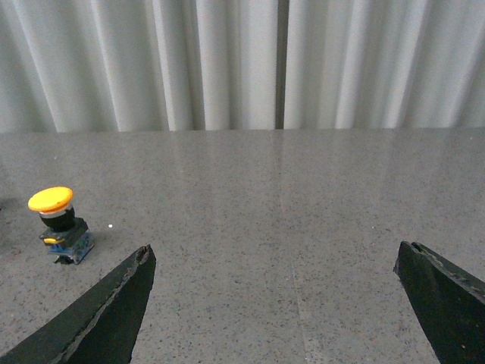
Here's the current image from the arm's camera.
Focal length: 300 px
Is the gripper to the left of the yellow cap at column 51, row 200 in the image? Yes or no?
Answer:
no
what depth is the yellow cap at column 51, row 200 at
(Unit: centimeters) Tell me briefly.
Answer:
That's 28.7 cm.
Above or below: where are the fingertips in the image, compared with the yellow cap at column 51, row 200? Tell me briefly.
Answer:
The fingertips appear below the yellow cap at column 51, row 200 in the image.
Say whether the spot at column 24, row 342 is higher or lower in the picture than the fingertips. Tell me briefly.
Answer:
The spot at column 24, row 342 is lower in the picture.
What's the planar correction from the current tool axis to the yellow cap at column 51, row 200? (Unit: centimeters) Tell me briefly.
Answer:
You'd move 19.2 cm to the left and 8.6 cm down.
